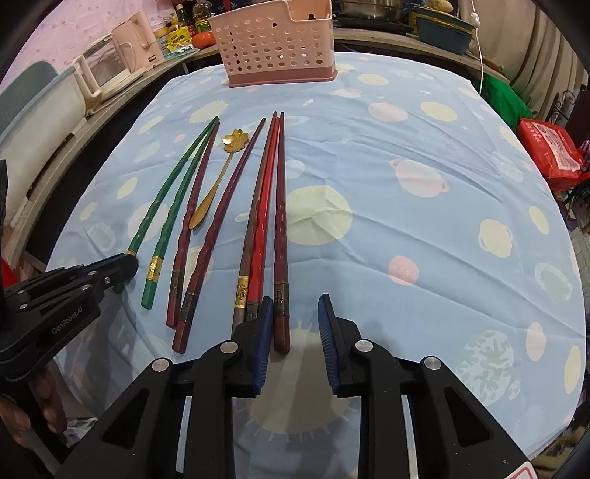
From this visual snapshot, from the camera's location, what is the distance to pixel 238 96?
27.9 centimetres

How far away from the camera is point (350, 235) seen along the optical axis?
0.470ft

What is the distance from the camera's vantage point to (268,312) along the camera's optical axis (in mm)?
104

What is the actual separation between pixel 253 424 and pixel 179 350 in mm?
62

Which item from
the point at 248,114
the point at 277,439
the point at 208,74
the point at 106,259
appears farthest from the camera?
the point at 208,74

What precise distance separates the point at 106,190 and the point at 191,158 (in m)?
0.149

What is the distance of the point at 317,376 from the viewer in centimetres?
10.6

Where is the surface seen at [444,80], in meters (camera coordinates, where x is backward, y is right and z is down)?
(-0.277, 0.281, -0.318)

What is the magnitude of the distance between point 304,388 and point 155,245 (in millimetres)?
153

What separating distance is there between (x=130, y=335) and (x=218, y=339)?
0.078 m

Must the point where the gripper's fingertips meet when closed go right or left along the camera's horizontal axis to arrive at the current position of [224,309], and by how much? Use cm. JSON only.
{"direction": "left", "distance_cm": 4.5}

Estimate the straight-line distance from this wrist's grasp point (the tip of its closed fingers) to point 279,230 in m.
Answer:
0.054

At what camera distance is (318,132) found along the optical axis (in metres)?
0.202

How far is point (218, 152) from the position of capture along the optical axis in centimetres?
21.0

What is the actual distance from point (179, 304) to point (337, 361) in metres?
0.112

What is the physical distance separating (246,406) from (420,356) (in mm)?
99

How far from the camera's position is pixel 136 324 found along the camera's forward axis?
0.131 metres

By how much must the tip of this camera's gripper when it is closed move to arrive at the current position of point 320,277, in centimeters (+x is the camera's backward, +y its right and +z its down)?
(-0.3, 1.3, -1.9)

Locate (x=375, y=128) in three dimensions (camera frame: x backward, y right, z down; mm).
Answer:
(-197, 79, -121)

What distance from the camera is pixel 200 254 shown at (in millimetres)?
149

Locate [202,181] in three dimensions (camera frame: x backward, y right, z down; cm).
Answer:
(-19.1, -8.6, -6.1)

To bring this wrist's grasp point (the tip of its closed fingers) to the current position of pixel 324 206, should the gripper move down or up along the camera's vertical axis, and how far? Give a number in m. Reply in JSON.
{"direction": "up", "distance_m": 0.066}

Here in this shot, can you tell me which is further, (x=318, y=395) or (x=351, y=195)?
(x=351, y=195)

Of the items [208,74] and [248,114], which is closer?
[248,114]

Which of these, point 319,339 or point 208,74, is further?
point 208,74

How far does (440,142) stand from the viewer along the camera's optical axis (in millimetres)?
180

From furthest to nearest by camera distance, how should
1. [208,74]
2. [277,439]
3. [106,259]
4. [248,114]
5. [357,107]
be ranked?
1. [208,74]
2. [248,114]
3. [357,107]
4. [106,259]
5. [277,439]
